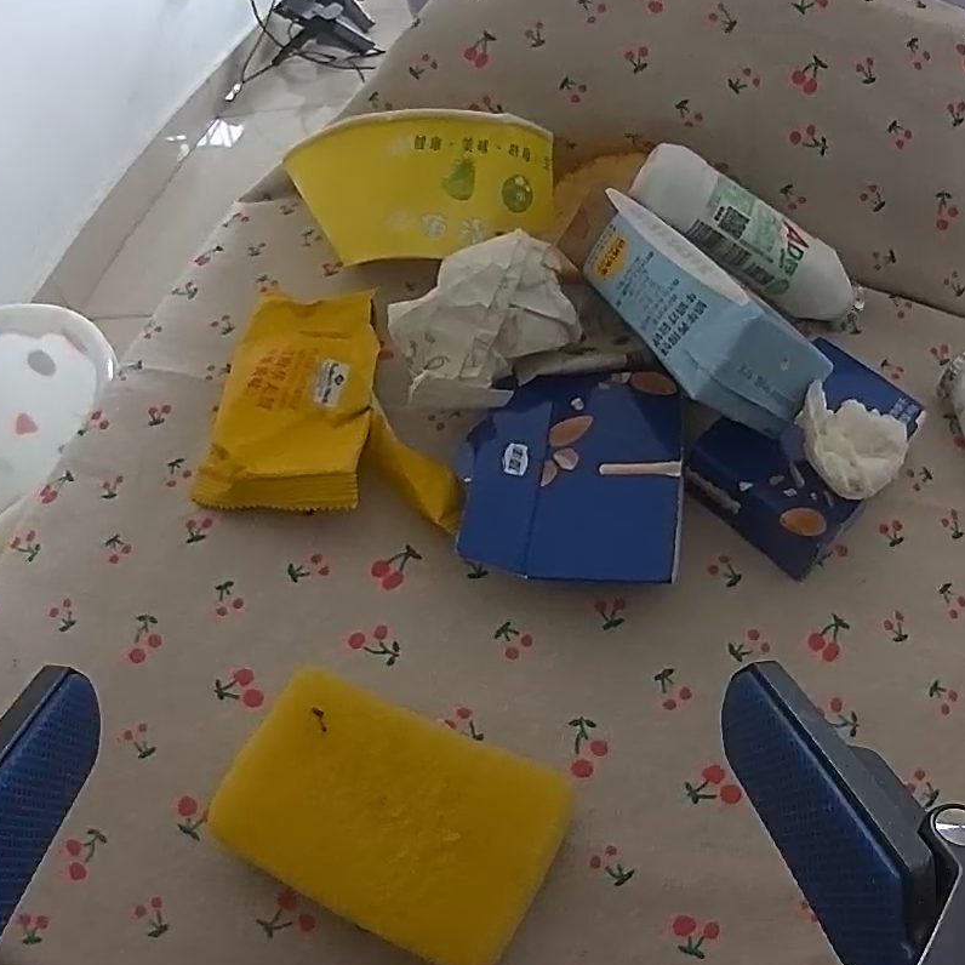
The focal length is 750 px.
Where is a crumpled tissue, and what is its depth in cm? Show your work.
Location: (484, 321)
Opposite edges: (396, 354), (568, 297)
Size in pixels = sqrt((568 - 396)^2 + (354 - 297)^2) = 181 px
Real size ≈ 6.6 cm
Distance from the camera = focal length * real size / size in pixels = 750 * 6.6 / 181 = 27.3 cm
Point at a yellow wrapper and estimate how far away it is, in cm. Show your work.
Location: (296, 406)
Opposite edges: (220, 394), (371, 408)
Size in pixels = sqrt((371 - 220)^2 + (408 - 394)^2) = 152 px
Real size ≈ 6.0 cm
Distance from the camera = focal length * real size / size in pixels = 750 * 6.0 / 152 = 29.6 cm
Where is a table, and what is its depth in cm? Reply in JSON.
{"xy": [957, 673], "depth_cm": 20.0}
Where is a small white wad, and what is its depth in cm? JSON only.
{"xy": [854, 437], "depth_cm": 21.6}
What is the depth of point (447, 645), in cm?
23.4
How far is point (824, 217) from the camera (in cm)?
29.5
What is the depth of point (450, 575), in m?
0.250
